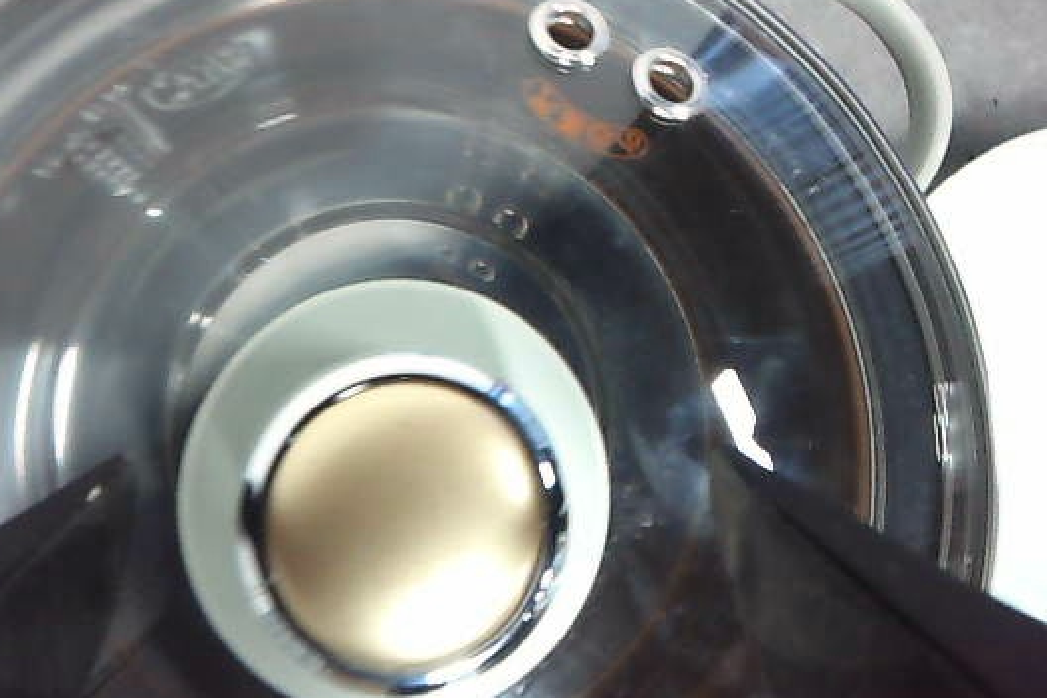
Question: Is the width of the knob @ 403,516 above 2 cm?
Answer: Yep

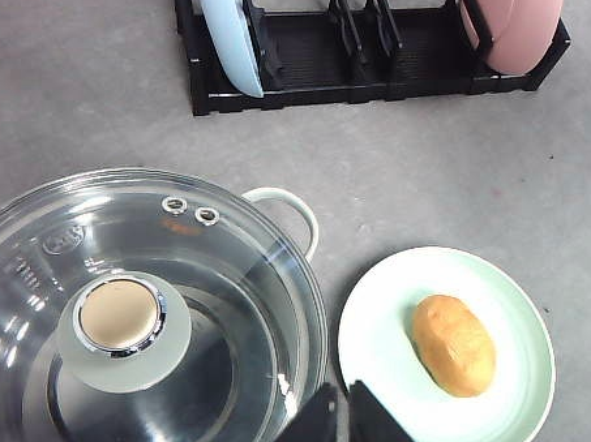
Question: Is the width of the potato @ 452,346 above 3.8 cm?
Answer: Yep

